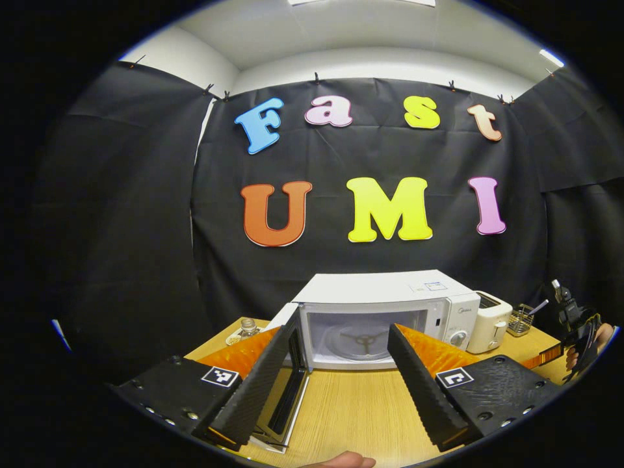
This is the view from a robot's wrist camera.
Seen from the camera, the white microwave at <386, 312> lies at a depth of 37.3 cm.
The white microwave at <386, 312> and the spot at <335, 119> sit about 94.3 cm from each other.
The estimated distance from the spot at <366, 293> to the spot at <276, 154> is 78.2 cm.
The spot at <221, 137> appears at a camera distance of 92.3 cm.
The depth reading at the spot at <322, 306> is 40.0 cm.
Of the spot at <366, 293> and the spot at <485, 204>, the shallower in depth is the spot at <366, 293>.
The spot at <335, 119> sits 85.9 cm from the camera.
